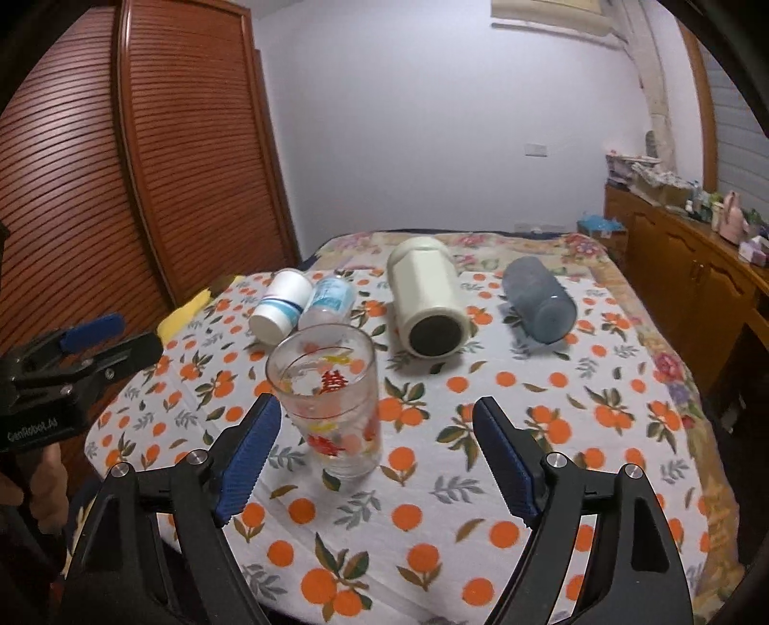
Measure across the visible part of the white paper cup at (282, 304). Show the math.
Actual size ≈ 10.6 cm
Edge pixels: (260, 342), (302, 272)
Apparent size = sqrt((302 - 260)^2 + (342 - 272)^2) = 82 px
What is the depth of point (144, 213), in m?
0.621
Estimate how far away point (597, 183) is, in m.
1.590
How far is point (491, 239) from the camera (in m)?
1.310
